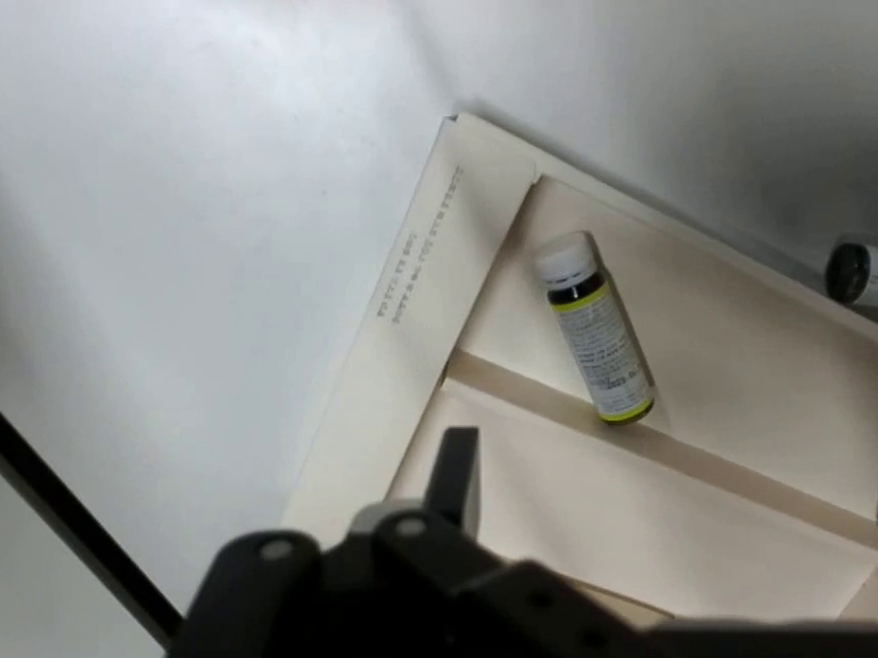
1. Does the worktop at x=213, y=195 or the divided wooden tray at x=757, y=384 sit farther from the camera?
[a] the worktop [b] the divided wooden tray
b
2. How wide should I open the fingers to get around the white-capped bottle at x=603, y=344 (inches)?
1.0 inches
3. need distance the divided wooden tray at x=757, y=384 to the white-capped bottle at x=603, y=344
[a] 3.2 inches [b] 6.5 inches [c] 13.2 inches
a
